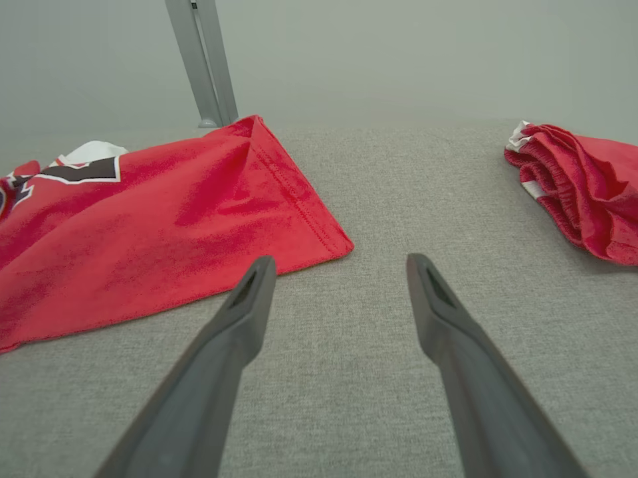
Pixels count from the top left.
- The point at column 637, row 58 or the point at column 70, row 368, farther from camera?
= point at column 637, row 58
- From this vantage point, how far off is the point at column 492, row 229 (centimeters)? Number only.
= 24.4
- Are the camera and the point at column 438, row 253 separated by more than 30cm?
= no
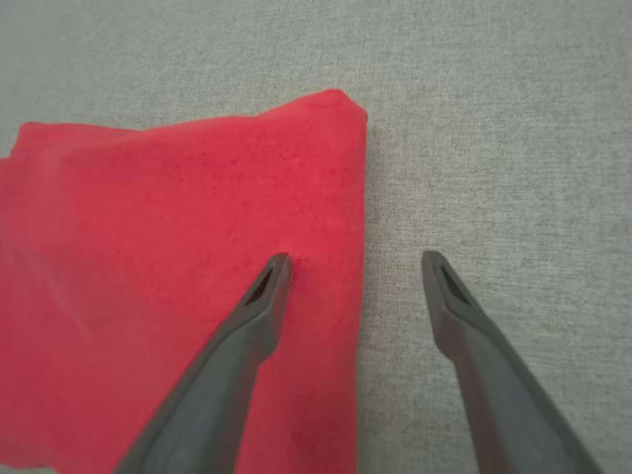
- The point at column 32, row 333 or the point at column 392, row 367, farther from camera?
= point at column 32, row 333
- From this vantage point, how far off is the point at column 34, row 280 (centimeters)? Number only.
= 15.2
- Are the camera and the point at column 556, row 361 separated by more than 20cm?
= no
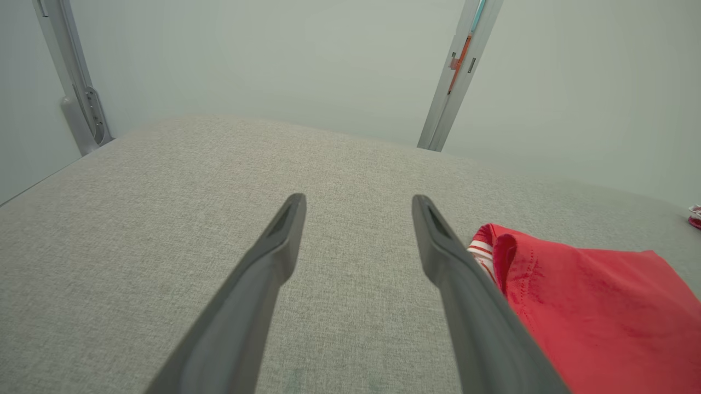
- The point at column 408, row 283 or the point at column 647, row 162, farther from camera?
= point at column 647, row 162
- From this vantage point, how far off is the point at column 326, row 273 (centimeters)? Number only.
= 21.5
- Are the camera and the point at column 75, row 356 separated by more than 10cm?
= yes
